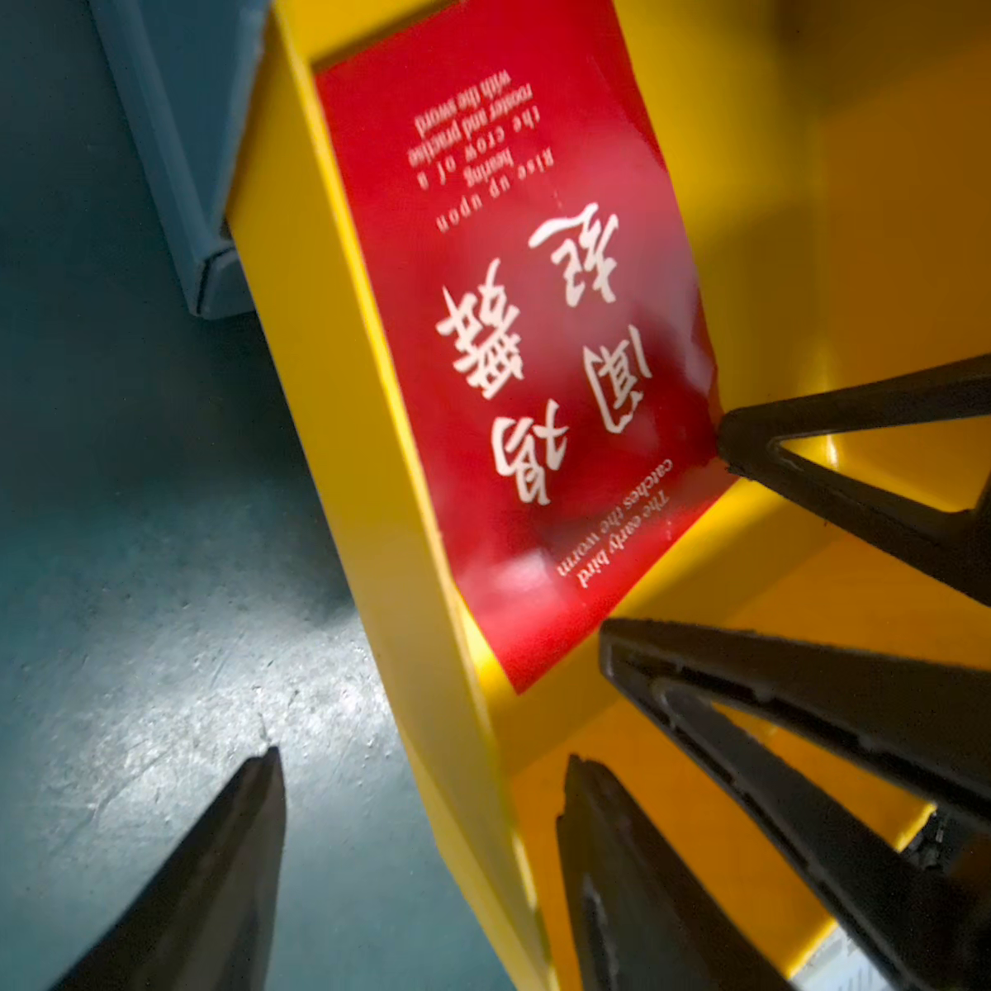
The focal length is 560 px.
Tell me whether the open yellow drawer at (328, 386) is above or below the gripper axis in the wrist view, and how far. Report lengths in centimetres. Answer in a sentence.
To bring the jaws onto the open yellow drawer at (328, 386) vertically in the wrist view, the gripper should travel 6.2 centimetres up.
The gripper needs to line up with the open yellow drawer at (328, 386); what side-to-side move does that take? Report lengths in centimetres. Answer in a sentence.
The lateral offset of the open yellow drawer at (328, 386) from the gripper fingertips is 1.5 centimetres left.
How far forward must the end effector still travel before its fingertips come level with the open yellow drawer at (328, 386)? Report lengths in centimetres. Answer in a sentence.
The forward offset of the open yellow drawer at (328, 386) from the gripper's fingertips along the approach axis is 1.8 centimetres.
